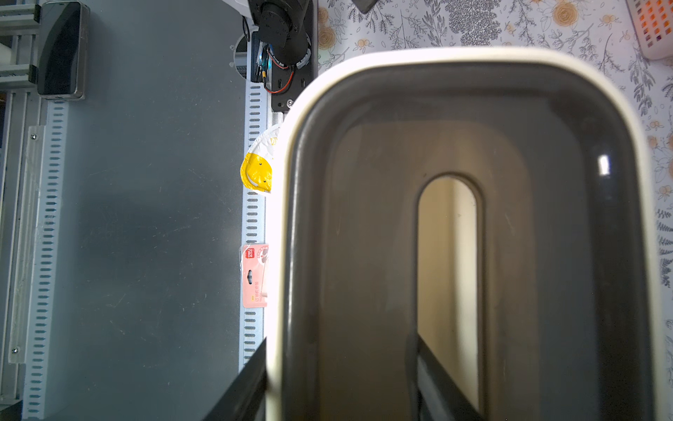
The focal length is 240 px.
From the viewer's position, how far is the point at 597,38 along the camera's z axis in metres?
0.388

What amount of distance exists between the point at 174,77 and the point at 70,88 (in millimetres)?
187

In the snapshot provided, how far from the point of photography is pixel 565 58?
7.3 centimetres

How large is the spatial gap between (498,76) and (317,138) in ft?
0.199

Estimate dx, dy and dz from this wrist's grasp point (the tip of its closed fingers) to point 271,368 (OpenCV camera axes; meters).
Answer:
(-0.022, -0.007, -0.024)

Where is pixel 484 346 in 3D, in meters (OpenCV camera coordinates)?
(0.055, 0.047, 0.090)

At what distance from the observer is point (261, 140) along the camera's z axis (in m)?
0.301

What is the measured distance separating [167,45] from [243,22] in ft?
0.485

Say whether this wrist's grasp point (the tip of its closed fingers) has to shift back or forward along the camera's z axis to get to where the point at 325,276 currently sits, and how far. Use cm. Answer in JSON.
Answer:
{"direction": "back", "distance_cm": 1.9}

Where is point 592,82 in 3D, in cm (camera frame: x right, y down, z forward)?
(7.7, -3.7, 7.2)

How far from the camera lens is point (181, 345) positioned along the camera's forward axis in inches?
15.38

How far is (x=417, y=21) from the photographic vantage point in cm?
40.8

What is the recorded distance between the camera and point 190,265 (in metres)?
0.399

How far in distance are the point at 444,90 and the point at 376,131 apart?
2.5cm

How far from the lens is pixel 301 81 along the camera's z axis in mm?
406

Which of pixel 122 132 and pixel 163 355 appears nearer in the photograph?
pixel 163 355

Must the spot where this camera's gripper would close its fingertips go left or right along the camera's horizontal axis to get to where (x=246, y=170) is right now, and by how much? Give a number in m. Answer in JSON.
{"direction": "left", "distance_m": 0.118}

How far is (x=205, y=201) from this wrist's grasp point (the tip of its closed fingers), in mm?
394

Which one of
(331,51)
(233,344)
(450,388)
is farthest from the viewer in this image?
(331,51)

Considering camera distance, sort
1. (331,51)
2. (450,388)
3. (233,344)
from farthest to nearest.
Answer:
1. (331,51)
2. (233,344)
3. (450,388)

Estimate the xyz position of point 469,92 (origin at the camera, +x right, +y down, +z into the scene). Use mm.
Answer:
(43, -37, 78)

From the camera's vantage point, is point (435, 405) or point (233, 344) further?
point (233, 344)

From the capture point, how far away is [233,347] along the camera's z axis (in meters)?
0.386

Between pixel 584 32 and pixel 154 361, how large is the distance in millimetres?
878

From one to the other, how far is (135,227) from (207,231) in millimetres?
130

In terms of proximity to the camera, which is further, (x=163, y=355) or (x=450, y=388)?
(x=163, y=355)

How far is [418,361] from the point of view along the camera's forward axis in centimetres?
8.3
